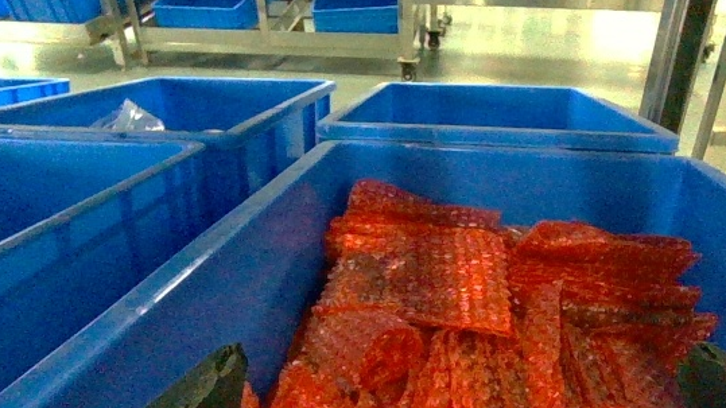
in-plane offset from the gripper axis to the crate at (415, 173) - 1 centimeter to the left and 14 centimeters down
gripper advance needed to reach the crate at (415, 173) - 41 centimeters
